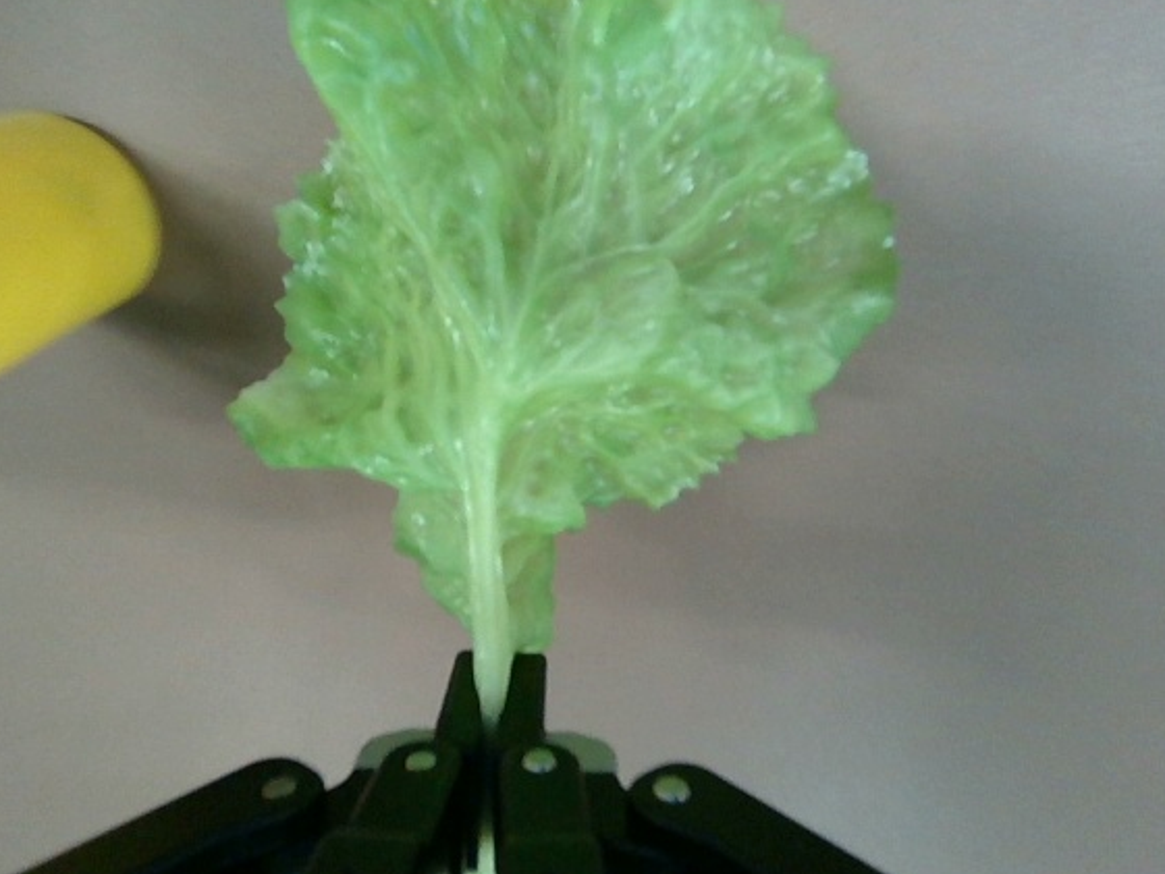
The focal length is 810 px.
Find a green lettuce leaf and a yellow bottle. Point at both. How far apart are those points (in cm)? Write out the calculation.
Green lettuce leaf: pixel (586, 241), depth ≈ 13.5 cm
Yellow bottle: pixel (23, 225), depth ≈ 14.8 cm
Offset in the image plane ≈ 10.4 cm
Depth offset = 14.8 - 13.5 = 1.3 cm
Total distance = sqrt(offset in the image plane^2 + depth offset^2) = sqrt(10.4^2 + 1.3^2) = 10.5 cm
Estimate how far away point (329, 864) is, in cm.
8.9
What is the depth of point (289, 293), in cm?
14.6
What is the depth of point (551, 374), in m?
0.138
